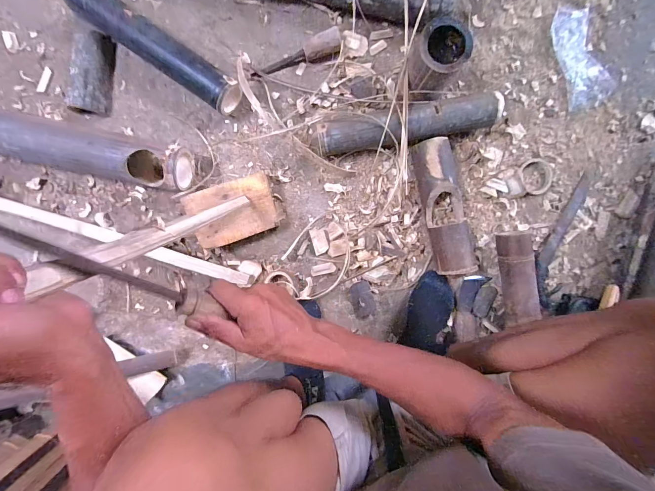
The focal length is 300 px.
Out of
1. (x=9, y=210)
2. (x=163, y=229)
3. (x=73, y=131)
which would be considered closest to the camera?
(x=163, y=229)

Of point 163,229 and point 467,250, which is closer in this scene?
point 163,229

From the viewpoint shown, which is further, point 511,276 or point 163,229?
point 511,276

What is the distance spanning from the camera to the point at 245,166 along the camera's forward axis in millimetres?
650

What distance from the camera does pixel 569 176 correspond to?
65.5cm

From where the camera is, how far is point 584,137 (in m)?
0.659

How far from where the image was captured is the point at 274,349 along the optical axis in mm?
323

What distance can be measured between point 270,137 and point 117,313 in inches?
19.54

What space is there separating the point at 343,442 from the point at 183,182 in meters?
0.538

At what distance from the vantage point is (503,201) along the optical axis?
648 millimetres

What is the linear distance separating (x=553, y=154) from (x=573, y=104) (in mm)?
117

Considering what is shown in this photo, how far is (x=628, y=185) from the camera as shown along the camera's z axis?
0.649 m

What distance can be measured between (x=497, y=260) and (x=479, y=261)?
35mm

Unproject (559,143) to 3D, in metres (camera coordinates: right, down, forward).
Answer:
(0.513, -0.226, 0.653)

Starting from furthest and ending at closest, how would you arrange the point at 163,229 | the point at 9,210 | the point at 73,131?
the point at 9,210 > the point at 73,131 > the point at 163,229

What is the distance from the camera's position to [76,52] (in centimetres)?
59.3

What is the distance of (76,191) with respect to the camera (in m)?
0.643

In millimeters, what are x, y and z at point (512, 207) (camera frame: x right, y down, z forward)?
(406, -83, 652)

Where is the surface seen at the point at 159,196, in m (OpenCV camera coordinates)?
(-0.358, -0.105, 0.651)

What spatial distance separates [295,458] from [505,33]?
0.844 m

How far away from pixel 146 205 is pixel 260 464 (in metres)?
0.599

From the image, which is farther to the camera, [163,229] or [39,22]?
[39,22]

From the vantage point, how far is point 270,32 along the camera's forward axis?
0.649 m
